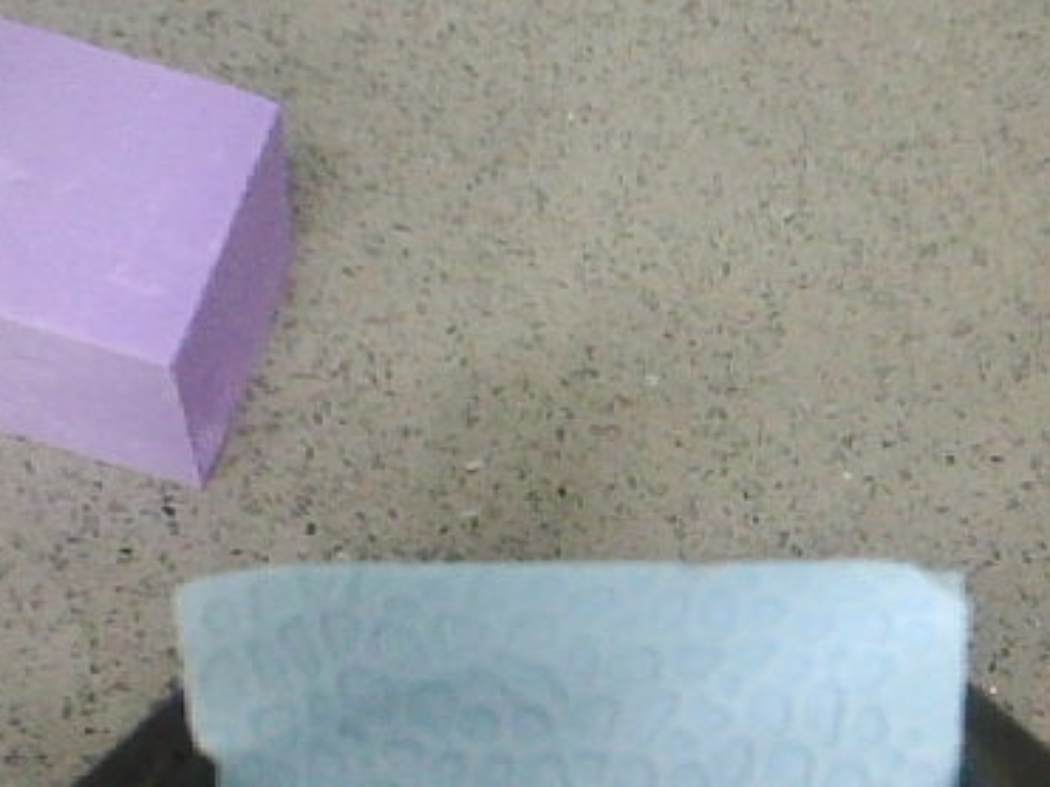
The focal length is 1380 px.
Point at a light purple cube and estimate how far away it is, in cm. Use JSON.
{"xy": [69, 259], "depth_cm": 24.5}
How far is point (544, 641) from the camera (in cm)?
10.0
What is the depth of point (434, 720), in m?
0.100
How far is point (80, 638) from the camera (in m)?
0.278
